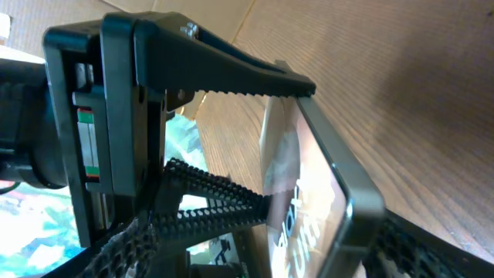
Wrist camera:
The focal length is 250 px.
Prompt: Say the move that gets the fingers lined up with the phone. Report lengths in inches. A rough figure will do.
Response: 1 inch right and 1 inch up

